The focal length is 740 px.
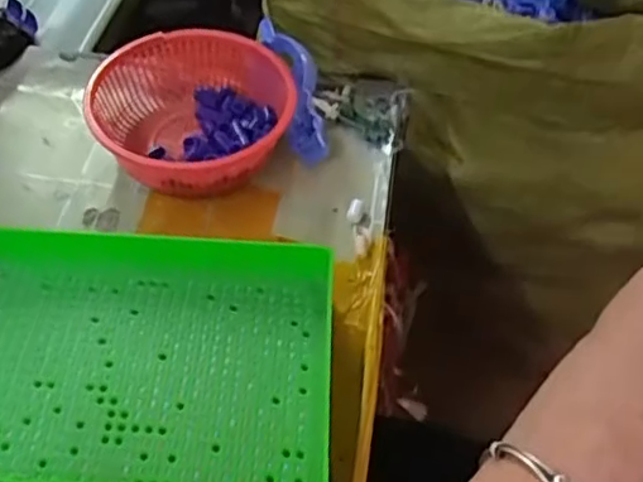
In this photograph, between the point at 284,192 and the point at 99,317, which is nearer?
the point at 99,317

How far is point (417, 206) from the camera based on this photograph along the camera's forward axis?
0.613 m

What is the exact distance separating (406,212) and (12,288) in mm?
320

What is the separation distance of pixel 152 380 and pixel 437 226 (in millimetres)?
306

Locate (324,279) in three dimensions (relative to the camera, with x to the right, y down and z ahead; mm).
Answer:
(1, 22, 432)

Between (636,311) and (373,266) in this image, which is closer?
(636,311)

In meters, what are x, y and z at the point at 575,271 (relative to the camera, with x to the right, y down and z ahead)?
(0.214, 0.026, 0.652)

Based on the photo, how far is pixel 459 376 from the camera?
77.2cm

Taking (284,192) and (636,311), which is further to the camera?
(284,192)

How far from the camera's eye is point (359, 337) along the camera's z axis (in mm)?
430

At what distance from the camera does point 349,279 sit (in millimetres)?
459

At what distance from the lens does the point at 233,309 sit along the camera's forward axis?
16.69 inches

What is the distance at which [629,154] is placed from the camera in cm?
58.1

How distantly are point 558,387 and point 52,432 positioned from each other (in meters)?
0.249

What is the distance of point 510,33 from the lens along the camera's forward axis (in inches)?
20.96

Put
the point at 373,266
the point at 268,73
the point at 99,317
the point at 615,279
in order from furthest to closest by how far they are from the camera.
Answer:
the point at 615,279 → the point at 268,73 → the point at 373,266 → the point at 99,317

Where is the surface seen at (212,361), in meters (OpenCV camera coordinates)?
(-0.059, 0.065, 0.403)

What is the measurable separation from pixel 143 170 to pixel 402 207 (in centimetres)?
23.9

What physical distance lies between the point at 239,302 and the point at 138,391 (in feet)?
0.251

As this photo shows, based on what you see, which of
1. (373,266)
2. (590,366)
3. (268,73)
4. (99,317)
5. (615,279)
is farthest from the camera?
(615,279)

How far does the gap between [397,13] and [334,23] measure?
0.209 feet

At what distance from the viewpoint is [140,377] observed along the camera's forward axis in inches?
15.47

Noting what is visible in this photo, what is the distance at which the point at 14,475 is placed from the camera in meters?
0.355
